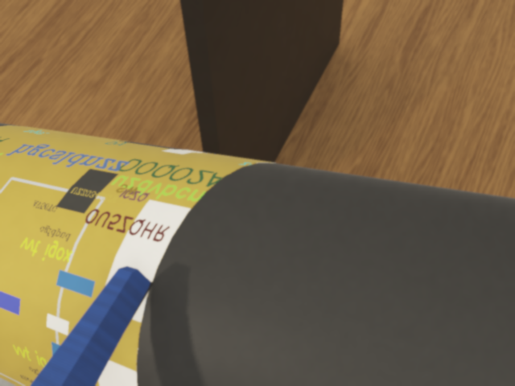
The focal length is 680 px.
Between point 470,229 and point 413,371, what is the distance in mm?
31

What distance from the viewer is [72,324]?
171 millimetres

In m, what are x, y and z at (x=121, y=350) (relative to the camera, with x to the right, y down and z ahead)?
(-0.032, 0.037, 0.161)

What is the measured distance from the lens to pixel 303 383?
0.132 m

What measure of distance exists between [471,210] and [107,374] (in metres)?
0.094

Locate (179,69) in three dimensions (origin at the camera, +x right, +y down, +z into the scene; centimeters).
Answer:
(-22.0, -34.7, 192.1)

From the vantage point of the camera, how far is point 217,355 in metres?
0.144

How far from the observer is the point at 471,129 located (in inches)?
69.68

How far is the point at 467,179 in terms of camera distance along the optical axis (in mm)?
1681

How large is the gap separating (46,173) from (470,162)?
1624mm

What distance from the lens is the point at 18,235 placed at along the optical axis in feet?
0.621

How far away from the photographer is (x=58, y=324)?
0.175 metres

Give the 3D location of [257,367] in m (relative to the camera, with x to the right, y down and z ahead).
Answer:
(0.000, 0.035, 0.138)

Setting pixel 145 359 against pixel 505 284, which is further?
pixel 145 359

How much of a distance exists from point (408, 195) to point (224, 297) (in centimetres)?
4.6

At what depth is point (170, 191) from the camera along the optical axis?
6.86 inches

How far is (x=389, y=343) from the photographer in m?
0.125

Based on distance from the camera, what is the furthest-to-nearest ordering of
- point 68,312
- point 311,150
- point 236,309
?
point 311,150, point 68,312, point 236,309

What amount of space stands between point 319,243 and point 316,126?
5.455 ft

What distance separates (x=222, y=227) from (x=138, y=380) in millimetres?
41

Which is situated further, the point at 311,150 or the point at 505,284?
the point at 311,150

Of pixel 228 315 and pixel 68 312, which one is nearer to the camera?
pixel 228 315

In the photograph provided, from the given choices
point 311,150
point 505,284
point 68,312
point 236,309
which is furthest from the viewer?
point 311,150
